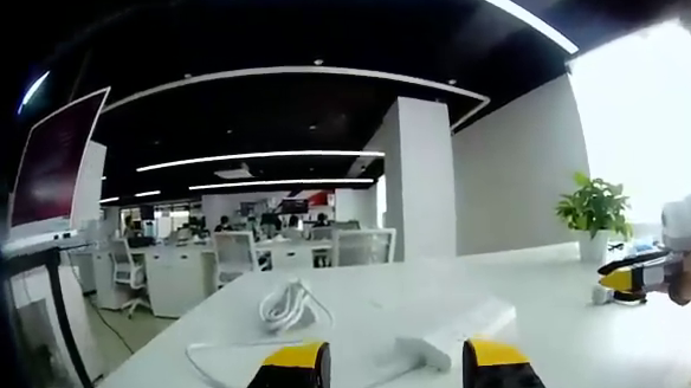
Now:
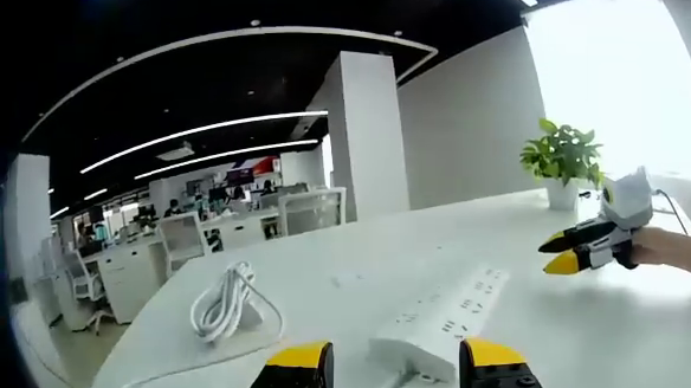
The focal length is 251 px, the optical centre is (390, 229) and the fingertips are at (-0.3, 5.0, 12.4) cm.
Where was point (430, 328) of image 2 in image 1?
[442, 333]
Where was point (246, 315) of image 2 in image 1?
[305, 314]
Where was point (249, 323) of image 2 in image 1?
[305, 321]
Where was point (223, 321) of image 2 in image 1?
[287, 315]
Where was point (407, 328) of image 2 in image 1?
[426, 331]
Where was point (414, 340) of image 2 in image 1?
[429, 337]
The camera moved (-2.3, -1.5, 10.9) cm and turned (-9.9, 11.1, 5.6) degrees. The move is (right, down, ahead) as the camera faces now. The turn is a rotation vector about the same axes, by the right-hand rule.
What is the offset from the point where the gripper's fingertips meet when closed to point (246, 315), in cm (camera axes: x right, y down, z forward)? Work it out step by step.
In image 1: (305, 314)
Lens distortion: too large to triangulate
Depth ≈ 28.4 cm
Right of the camera ≈ -19.4 cm
Down from the camera ≈ 11.5 cm
Offset = (right, down, depth) - fingertips = (-19.4, 11.5, 28.4) - (-0.3, 5.0, 12.4) = (-19.1, 6.5, 16.0) cm
Is that point where the fingertips would close? no
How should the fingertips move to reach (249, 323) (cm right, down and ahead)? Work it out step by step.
In image 1: (305, 321)
Lens distortion: too large to triangulate
Depth ≈ 28.2 cm
Right of the camera ≈ -19.0 cm
Down from the camera ≈ 12.6 cm
Offset = (right, down, depth) - fingertips = (-19.0, 12.6, 28.2) - (-0.3, 5.0, 12.4) = (-18.7, 7.6, 15.8) cm
Is that point where the fingertips would close? no
